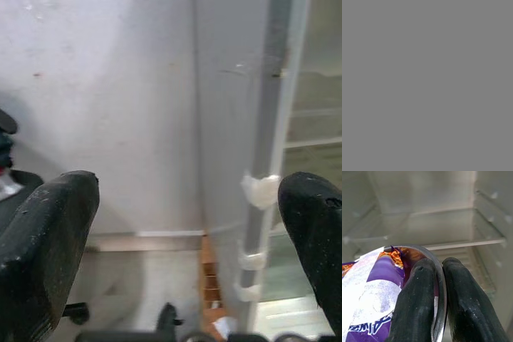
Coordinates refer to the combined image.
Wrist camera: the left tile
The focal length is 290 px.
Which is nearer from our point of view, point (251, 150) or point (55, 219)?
point (55, 219)

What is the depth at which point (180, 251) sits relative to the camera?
1.02 metres

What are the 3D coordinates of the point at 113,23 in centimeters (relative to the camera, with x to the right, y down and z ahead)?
(-12.6, -32.5, 63.6)

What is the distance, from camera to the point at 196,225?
98.2 cm

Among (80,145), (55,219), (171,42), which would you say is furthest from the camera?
(80,145)

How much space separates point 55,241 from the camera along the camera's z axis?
0.07 m

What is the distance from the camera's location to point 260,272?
41.1cm

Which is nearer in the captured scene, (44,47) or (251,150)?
(251,150)

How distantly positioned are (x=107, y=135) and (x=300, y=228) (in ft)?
2.51

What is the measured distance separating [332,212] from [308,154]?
23.83 inches

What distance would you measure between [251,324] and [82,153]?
61.2cm

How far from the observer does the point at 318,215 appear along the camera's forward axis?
77mm

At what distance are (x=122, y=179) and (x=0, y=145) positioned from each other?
35.2cm

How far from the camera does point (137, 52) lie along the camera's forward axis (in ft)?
2.21

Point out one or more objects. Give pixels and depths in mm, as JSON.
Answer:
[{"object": "pale room wall", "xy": [119, 107], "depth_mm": 763}]

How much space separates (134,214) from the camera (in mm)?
960

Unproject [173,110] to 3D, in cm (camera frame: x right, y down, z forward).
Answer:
(0.7, -16.1, 77.2)

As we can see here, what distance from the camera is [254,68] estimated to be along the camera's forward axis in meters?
0.25
